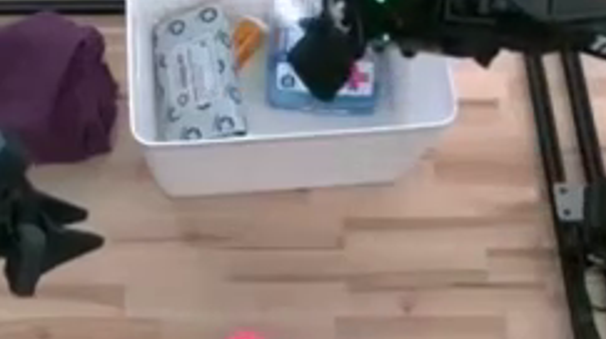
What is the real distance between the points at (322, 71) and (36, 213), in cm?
31.0
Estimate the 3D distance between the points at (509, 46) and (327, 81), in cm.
17.4
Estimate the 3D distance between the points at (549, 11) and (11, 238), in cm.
46.5
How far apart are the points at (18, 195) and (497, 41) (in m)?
0.458
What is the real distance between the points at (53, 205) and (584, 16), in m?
0.502
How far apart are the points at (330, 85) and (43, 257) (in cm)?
29.8
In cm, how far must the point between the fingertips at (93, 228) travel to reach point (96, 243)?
3.1
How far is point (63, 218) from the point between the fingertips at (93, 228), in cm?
3.5
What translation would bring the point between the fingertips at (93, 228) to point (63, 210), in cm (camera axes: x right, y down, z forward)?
-3.1, -1.6, 0.9
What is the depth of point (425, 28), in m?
0.661
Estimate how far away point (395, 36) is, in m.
0.699
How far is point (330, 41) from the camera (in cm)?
72.4
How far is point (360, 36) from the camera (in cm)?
74.6
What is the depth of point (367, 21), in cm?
72.3
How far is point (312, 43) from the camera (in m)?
0.724
